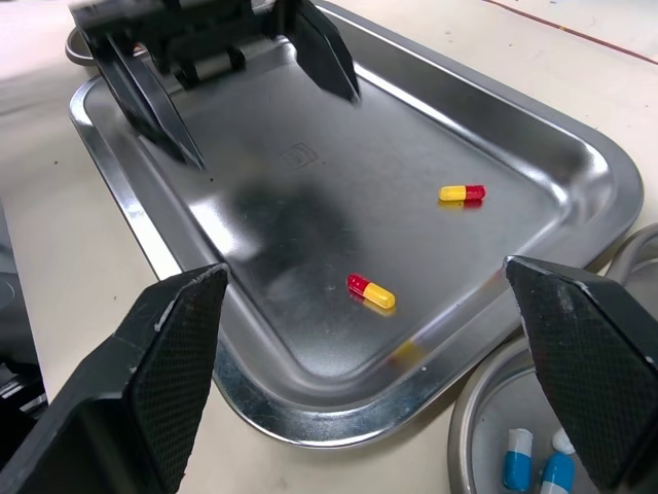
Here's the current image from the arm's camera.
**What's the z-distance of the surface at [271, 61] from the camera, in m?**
0.318 meters.

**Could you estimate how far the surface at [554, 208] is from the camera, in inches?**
7.7 inches.

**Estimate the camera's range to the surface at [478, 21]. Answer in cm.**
32.0 centimeters.

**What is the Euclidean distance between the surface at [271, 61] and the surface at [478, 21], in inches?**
6.6 inches.

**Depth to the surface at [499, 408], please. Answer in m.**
0.137 meters.

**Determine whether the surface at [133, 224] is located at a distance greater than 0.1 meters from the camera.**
Yes.

